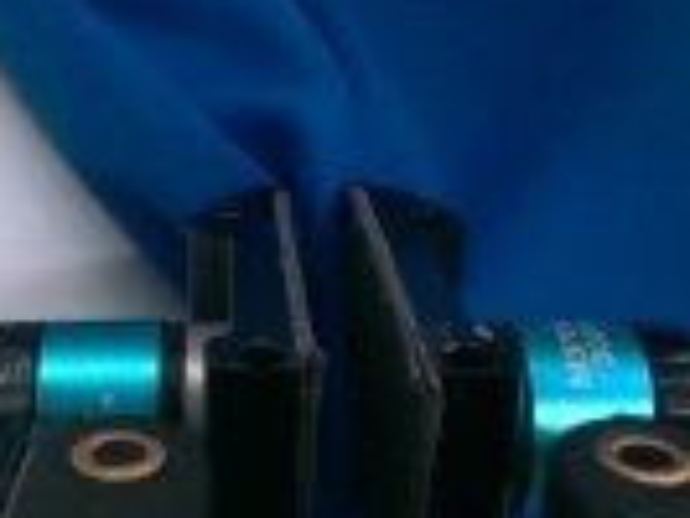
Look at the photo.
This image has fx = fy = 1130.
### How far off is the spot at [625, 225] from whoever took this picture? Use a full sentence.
In camera coordinates, the spot at [625, 225] has a depth of 17.7 centimeters.

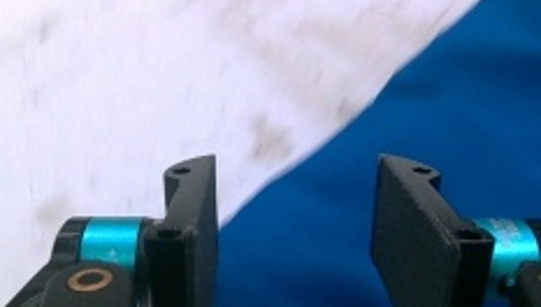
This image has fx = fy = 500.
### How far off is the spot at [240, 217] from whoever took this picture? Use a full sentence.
In camera coordinates, the spot at [240, 217] has a depth of 14.8 centimeters.

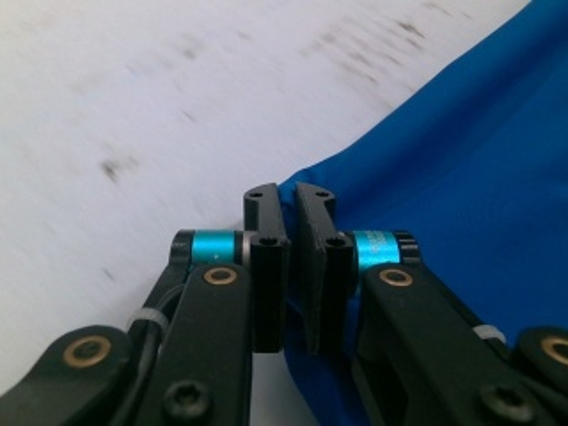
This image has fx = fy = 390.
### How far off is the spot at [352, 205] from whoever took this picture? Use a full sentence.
In camera coordinates, the spot at [352, 205] has a depth of 14.3 centimeters.

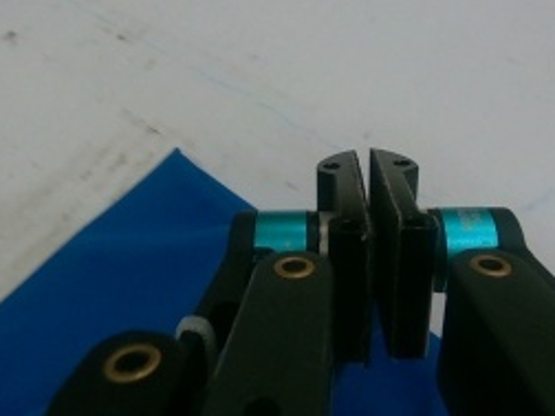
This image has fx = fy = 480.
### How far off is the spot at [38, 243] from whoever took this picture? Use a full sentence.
In camera coordinates, the spot at [38, 243] has a depth of 21.2 centimeters.

